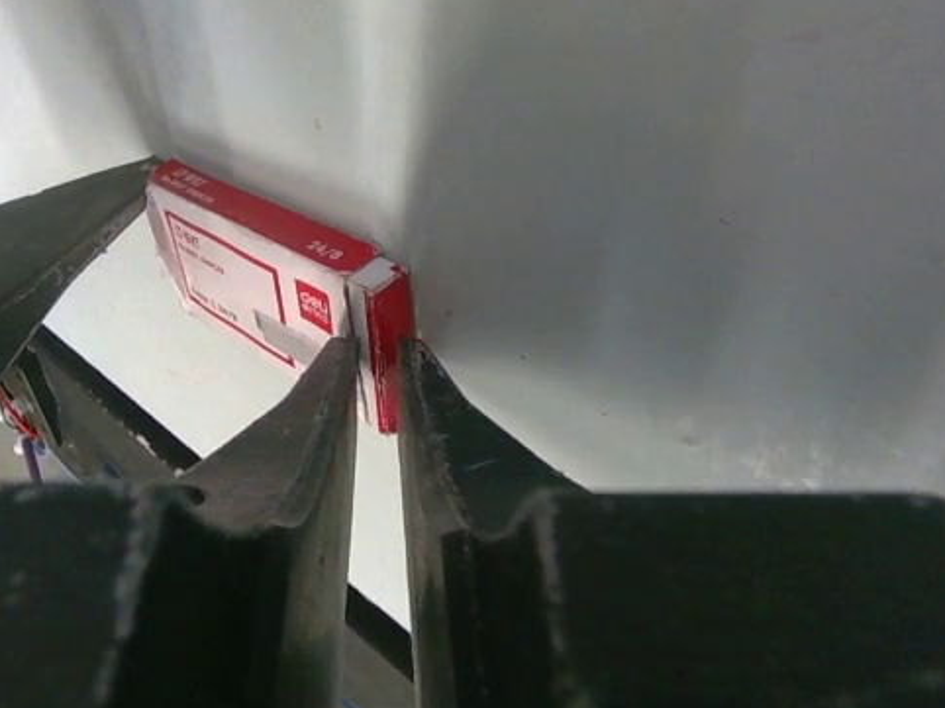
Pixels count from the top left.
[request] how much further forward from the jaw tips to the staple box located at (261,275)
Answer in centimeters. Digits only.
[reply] 1.6
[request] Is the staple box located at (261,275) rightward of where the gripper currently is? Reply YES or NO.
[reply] NO
